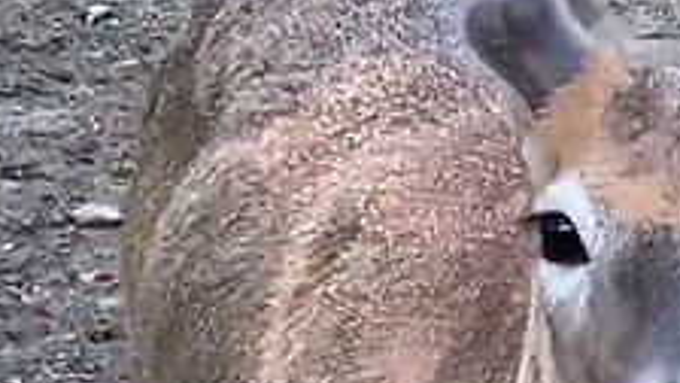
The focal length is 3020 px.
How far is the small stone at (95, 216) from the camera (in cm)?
719.5
